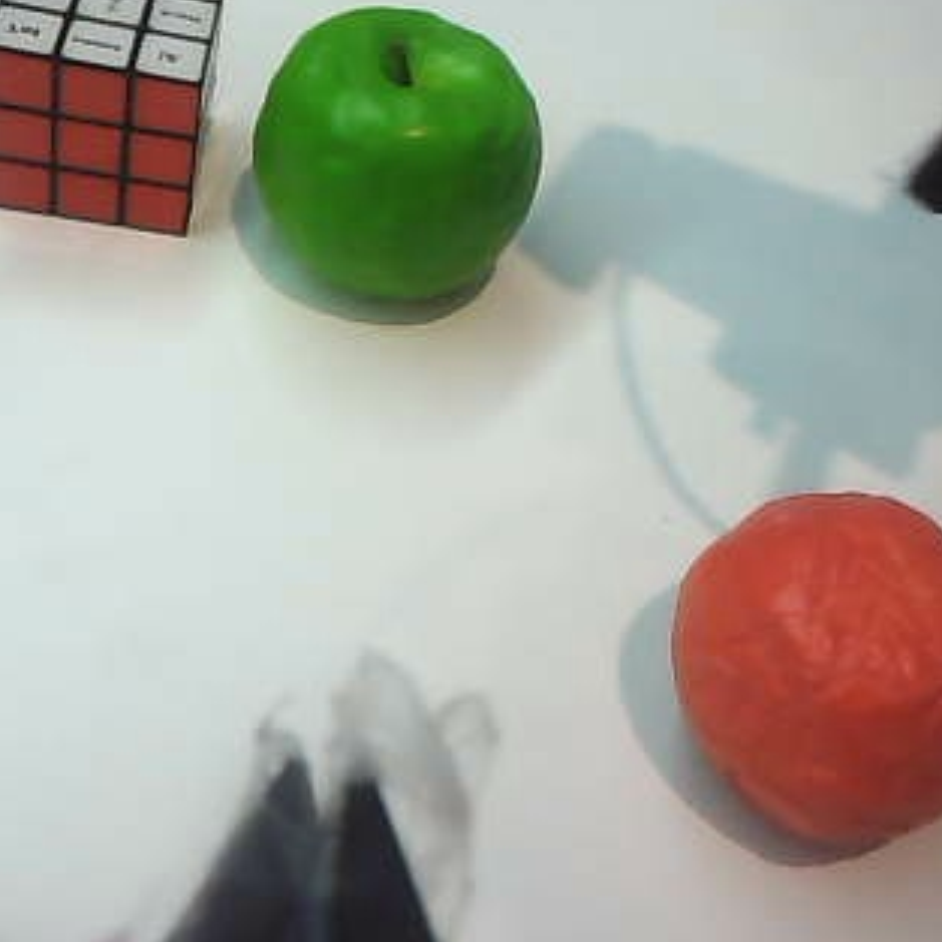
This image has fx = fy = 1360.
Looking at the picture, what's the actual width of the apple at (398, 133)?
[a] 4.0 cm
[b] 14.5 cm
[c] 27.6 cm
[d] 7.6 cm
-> d
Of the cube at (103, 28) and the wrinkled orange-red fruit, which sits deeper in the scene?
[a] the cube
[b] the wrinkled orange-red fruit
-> a
